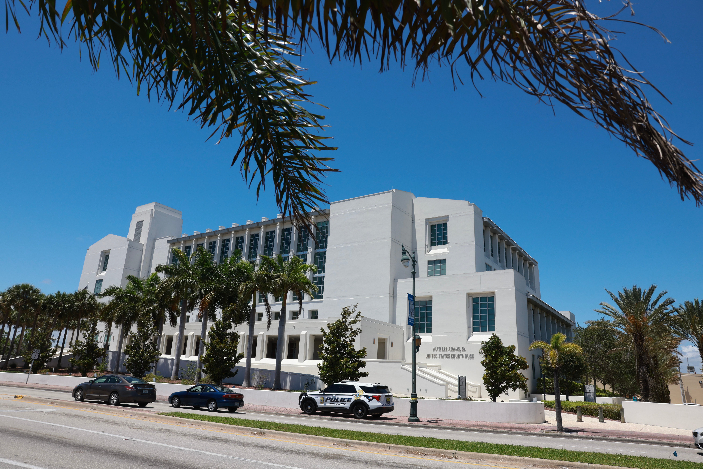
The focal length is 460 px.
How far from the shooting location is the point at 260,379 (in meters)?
39.8

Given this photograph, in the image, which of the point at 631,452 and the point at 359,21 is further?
the point at 631,452

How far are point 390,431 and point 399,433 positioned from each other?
619mm

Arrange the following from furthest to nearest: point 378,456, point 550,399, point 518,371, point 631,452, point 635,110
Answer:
1. point 550,399
2. point 518,371
3. point 631,452
4. point 378,456
5. point 635,110

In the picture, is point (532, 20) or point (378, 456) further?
point (378, 456)

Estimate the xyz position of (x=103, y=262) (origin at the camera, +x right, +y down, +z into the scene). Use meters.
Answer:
(-40.68, 4.62, 75.25)

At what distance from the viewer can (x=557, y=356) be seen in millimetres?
21906

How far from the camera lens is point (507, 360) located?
95.1 feet

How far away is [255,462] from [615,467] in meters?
7.08

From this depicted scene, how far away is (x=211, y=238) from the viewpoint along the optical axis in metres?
66.7

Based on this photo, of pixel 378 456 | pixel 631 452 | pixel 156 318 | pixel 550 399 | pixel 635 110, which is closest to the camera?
pixel 635 110

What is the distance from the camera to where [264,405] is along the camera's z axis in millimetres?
29359

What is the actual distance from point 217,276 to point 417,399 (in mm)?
23582

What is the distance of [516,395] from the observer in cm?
3609

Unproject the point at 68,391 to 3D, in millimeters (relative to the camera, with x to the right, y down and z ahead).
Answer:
(-20313, 11231, 32969)

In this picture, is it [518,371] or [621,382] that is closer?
[518,371]

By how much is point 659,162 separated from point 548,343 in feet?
111

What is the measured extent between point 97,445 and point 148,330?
3863 centimetres

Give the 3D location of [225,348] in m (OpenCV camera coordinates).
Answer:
(-10.04, 9.08, 36.59)

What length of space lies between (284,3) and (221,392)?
2351 centimetres

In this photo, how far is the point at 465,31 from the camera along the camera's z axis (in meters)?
2.68

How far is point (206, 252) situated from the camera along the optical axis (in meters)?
41.9

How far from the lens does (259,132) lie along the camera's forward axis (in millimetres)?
4062
